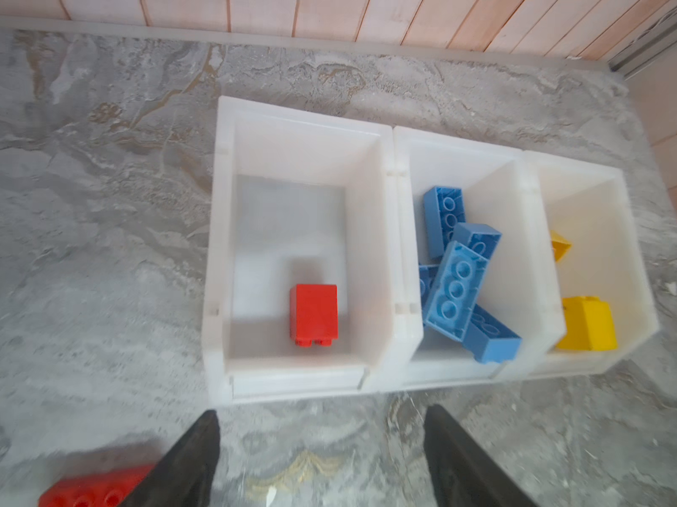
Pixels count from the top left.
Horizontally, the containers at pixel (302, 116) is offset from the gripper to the left.
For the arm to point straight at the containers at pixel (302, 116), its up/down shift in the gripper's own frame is 8 cm up.
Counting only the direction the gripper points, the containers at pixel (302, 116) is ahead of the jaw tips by 15 cm.
